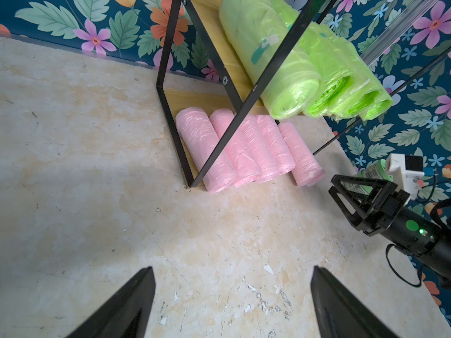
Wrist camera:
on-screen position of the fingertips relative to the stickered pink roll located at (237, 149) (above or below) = below
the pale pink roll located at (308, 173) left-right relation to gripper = right
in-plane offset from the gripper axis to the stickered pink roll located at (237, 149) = 0.1 centimetres to the right and 2.5 centimetres down
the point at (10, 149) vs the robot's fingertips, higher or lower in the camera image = higher
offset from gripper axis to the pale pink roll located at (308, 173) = 14.7 centimetres to the right and 9.1 centimetres down
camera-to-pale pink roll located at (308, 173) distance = 38.5 centimetres
